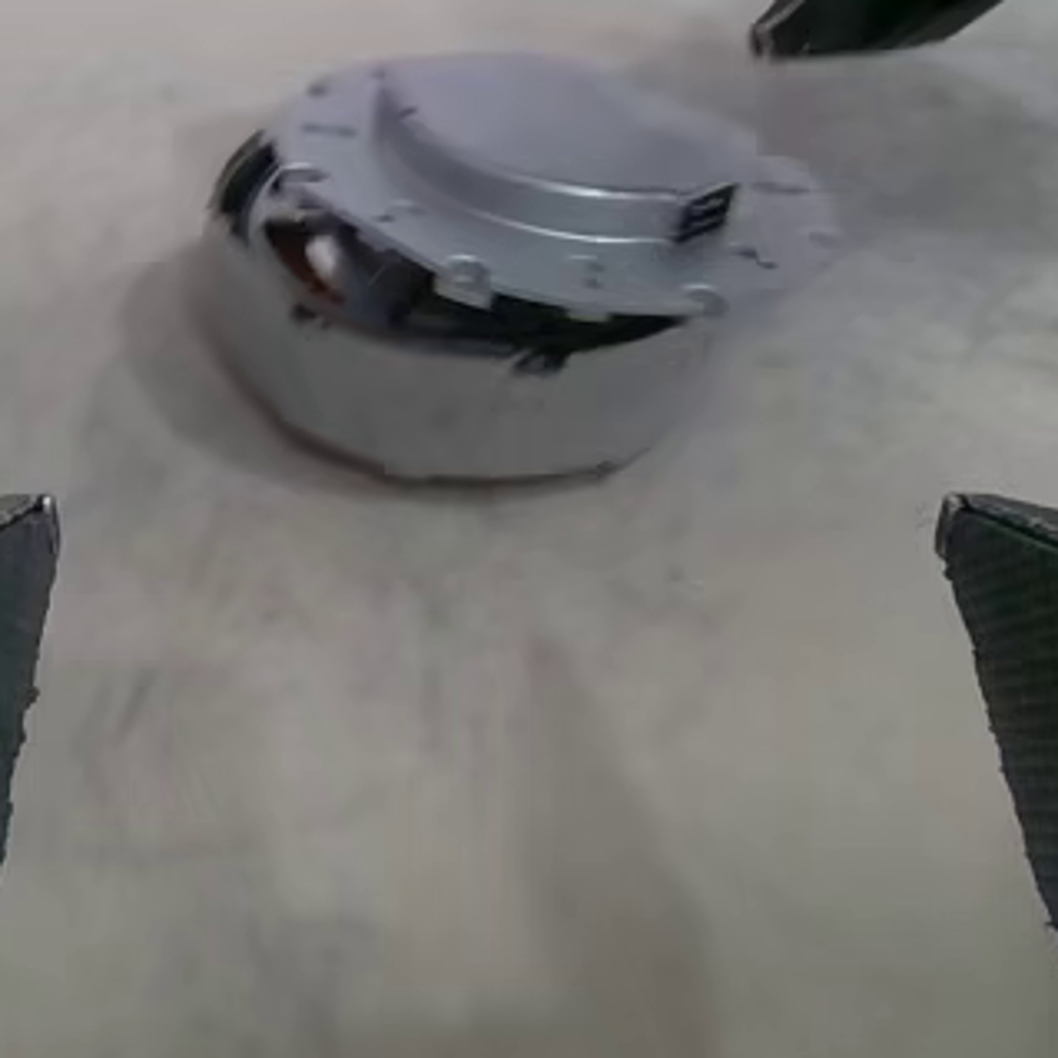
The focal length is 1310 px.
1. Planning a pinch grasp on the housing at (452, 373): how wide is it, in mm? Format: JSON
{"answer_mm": 94}
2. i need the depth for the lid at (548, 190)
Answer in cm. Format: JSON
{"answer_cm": 18.5}
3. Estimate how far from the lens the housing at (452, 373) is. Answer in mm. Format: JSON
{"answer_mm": 184}
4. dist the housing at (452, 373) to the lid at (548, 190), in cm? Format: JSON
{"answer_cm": 2.9}
